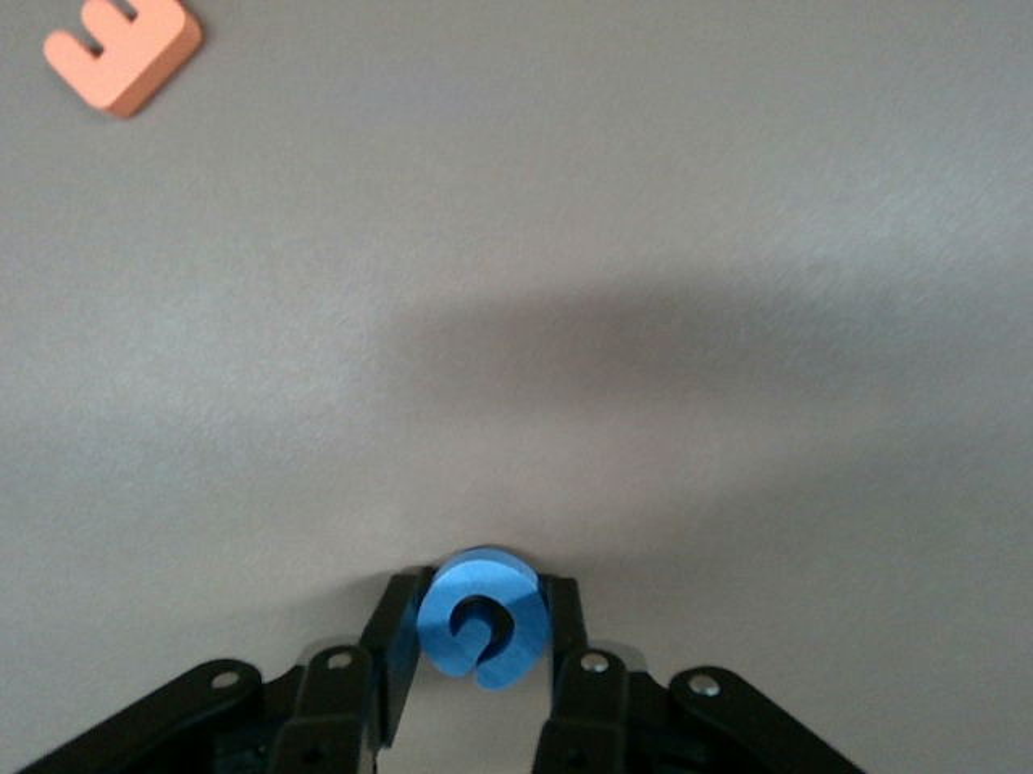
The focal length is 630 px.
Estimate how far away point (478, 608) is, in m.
0.154
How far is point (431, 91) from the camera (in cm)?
15.3
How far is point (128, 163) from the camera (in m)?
0.154
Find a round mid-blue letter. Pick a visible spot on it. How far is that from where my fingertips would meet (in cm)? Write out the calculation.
Where the fingertips would meet: pixel (482, 630), depth ≈ 16.4 cm
Round mid-blue letter: pixel (480, 620), depth ≈ 15.0 cm
Forward = object depth - fingertip depth = 15.0 - 16.4 = -1.4 cm
Right of the fingertips ≈ 0.0 cm
Down from the fingertips ≈ -0.8 cm
Distance = sqrt(forward^2 + right^2 + down^2) = sqrt((-1.4)^2 + 0.0^2 + (-0.8)^2) = 1.6 cm
